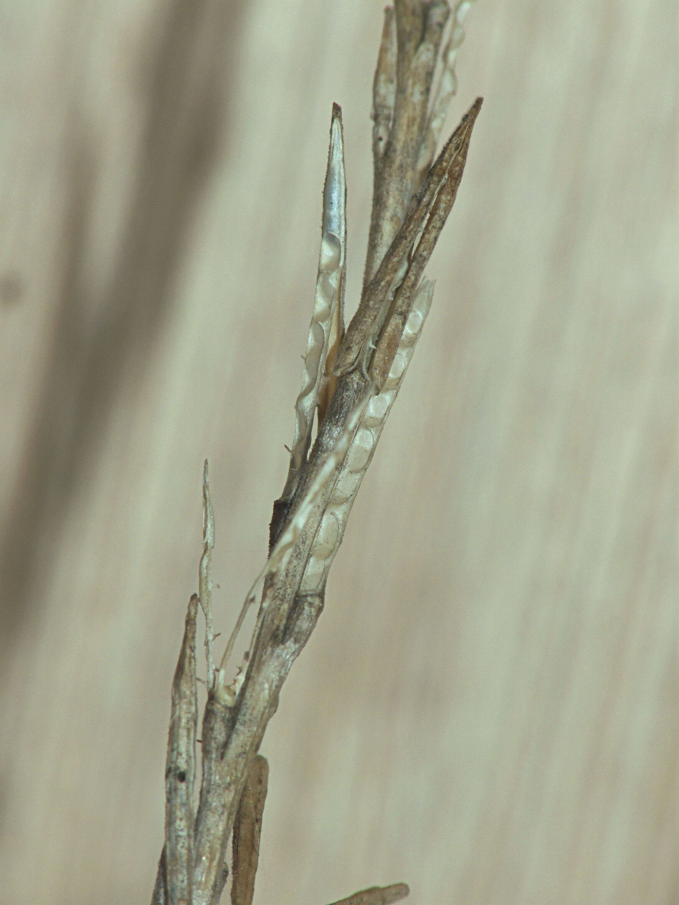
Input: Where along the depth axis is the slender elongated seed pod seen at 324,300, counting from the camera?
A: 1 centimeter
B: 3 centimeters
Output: B: 3 centimeters
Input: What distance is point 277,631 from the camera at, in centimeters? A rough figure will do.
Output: 3 centimeters
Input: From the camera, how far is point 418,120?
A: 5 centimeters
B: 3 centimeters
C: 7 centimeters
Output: B: 3 centimeters
